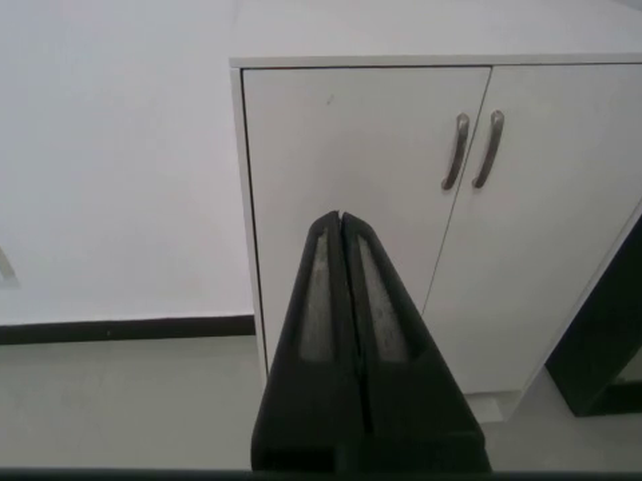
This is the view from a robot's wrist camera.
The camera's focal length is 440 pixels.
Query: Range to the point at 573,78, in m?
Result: 0.510
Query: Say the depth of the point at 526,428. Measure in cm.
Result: 108.3
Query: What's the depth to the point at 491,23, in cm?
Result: 56.9
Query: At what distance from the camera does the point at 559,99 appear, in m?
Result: 0.527
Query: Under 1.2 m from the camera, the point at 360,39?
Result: Yes.
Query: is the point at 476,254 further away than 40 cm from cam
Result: Yes.
